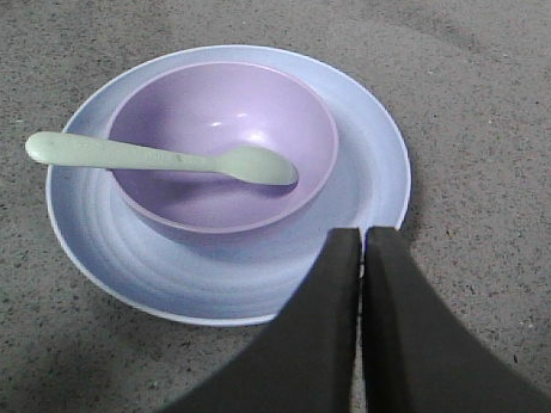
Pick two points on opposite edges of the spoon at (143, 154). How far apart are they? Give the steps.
Physical span ≈ 15.4 cm
Edge pixels: (25, 143), (295, 168)
Span in pixels = √((295 − 25)² + (168 − 143)²) = 271 px
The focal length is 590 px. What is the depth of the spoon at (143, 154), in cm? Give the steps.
Distance from the camera = focal length × physical span ÷ span in pixels = 590 × 15.4 ÷ 271 = 33.5 cm
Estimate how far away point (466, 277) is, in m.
0.37
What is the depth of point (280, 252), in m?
0.36
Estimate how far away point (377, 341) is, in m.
0.09
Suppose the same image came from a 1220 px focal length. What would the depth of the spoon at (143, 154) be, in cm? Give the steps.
Distance from the camera = focal length × physical span ÷ span in pixels = 1220 × 15.4 ÷ 271 = 69.3 cm
